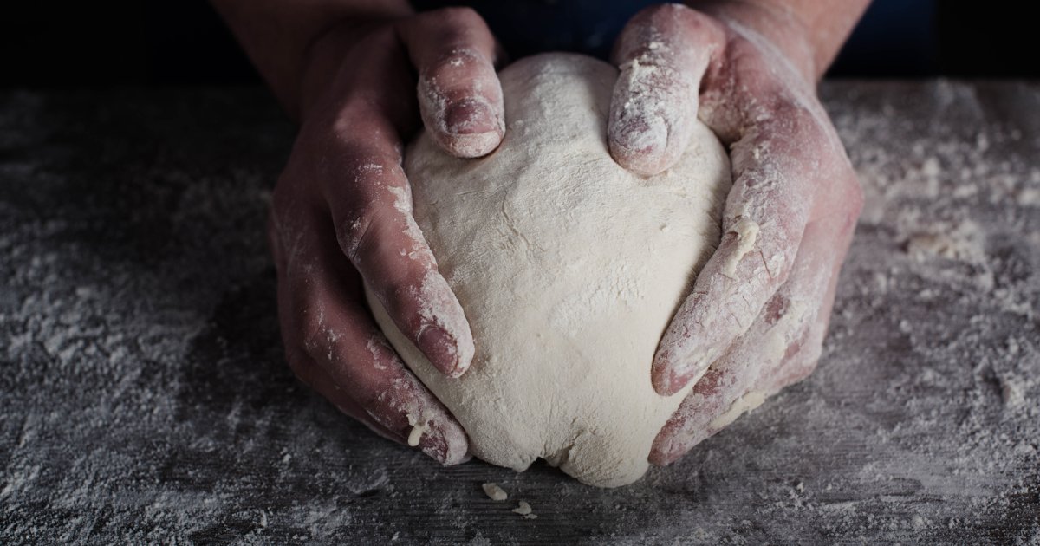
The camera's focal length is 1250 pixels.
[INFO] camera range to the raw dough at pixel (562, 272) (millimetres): 508
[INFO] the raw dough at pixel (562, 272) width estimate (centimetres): 17.0
